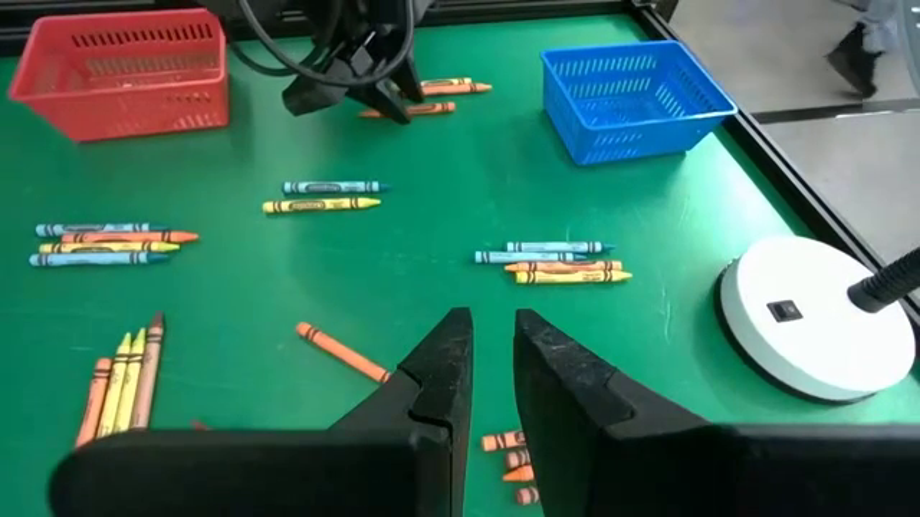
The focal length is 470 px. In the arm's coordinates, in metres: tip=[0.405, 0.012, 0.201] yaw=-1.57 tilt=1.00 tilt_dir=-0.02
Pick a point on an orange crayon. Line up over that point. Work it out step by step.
Orange crayon: pixel (308, 331)
Where the gripper would land: (460, 494)
Gap right in the picture ≈ -0.104 m
Gap up in the picture ≈ 0.098 m
Picture right, in the arm's axes = (cos(yaw), sin(yaw)) = (cos(-1.57), sin(-1.57)) = (0.001, -1.000)
Picture up, in the arm's axes = (-sin(yaw), cos(yaw)) = (1.000, 0.001)
Move = gap right · picture right + gap up · picture up = -0.104 · (0.001, -1.000) + 0.098 · (1.000, 0.001) = (0.098, 0.104) m
New position = tip + move = (0.405, 0.012) + (0.098, 0.104) = (0.503, 0.116) m
Length of the move = √(0.098² + 0.104²) = 0.143 m
Lined up already (within 0.02 m)? 0.143 ≥ 0.02, so no
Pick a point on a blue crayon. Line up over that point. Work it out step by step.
Blue crayon: pixel (130, 257)
Where the gripper would land: (460, 494)
Gap right in the picture ≈ -0.241 m
Gap up in the picture ≈ 0.148 m
Picture right, in the arm's axes = (cos(yaw), sin(yaw)) = (cos(-1.57), sin(-1.57)) = (0.001, -1.000)
Picture up, in the arm's axes = (-sin(yaw), cos(yaw)) = (1.000, 0.001)
Move = gap right · picture right + gap up · picture up = -0.241 · (0.001, -1.000) + 0.148 · (1.000, 0.001) = (0.148, 0.241) m
New position = tip + move = (0.405, 0.012) + (0.148, 0.241) = (0.553, 0.253) m
Length of the move = √(0.148² + 0.241²) = 0.283 m
Lined up already (within 0.02 m)? 0.283 ≥ 0.02, so no
